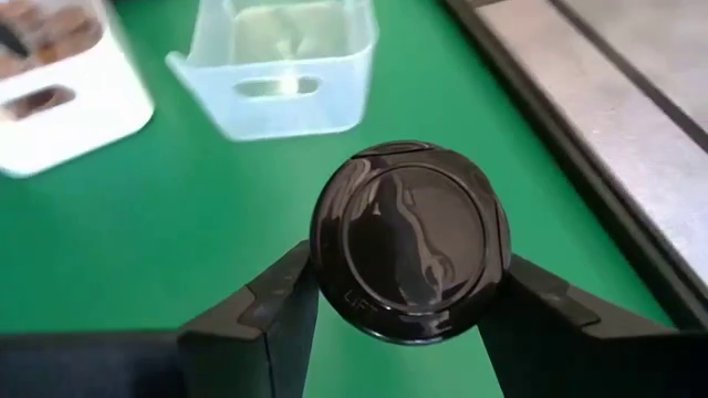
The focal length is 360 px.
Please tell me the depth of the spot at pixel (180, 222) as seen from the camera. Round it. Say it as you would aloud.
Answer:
twenty-seven centimetres
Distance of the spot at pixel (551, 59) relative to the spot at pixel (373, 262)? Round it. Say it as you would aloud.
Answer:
one hundred seventy-three centimetres
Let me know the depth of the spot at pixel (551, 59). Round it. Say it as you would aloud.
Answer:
one hundred forty-nine centimetres
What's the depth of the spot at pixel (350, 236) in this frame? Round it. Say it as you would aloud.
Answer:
eight centimetres
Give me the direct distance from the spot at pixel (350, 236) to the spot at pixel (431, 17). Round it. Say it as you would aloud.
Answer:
thirty-seven centimetres
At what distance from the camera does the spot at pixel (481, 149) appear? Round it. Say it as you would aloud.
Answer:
twenty-nine centimetres
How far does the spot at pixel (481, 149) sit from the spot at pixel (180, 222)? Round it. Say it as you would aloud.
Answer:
twenty-four centimetres
